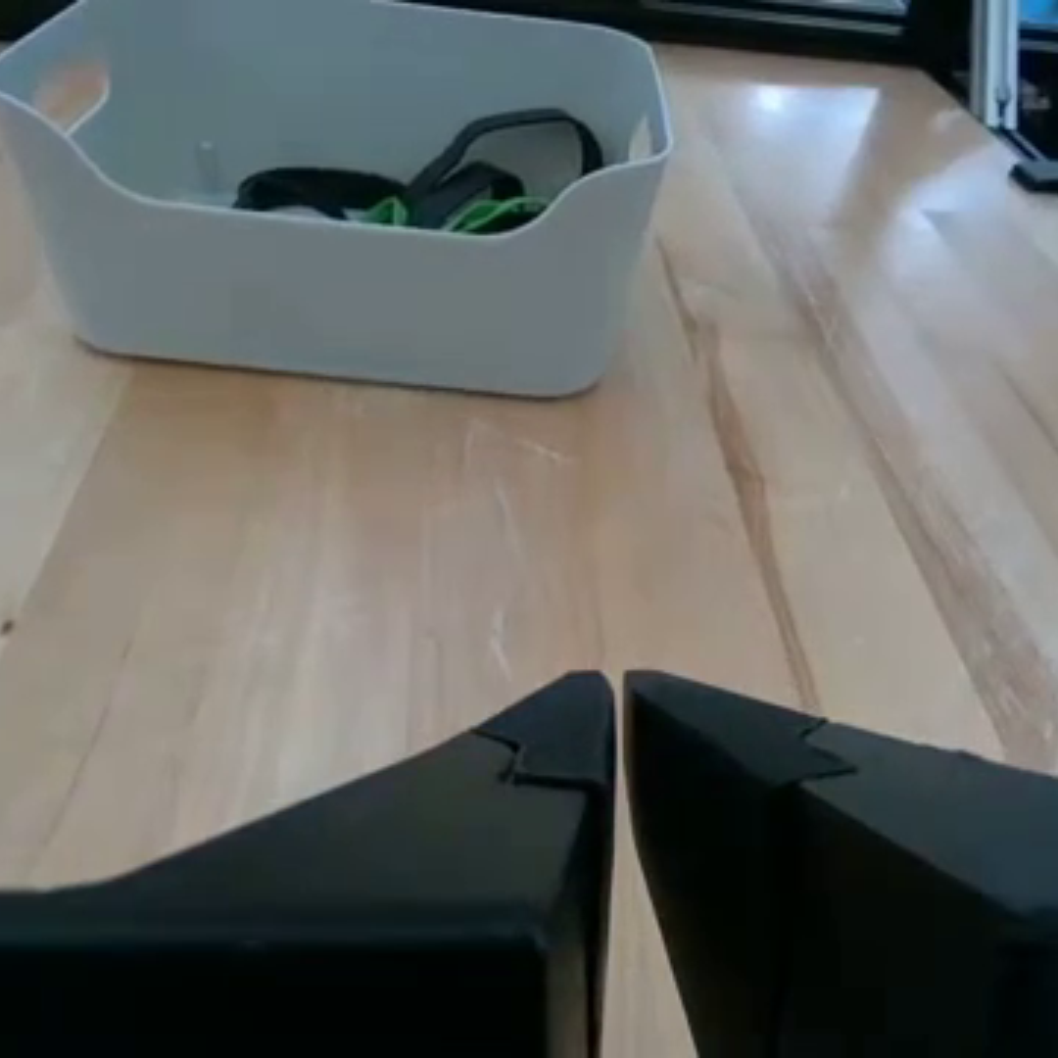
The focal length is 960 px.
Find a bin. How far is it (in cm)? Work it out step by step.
Location: (339, 295)
Opposite edges: (8, 151), (648, 220)
Size in the image = sqrt((648 - 8)^2 + (220 - 151)^2) = 644 px
Actual size: about 18.1 cm
Depth = focal length * actual size / size in the image = 960 * 18.1 / 644 = 27.0 cm
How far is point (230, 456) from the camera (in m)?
0.277
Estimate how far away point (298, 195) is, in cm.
37.6
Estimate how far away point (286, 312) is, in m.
0.289
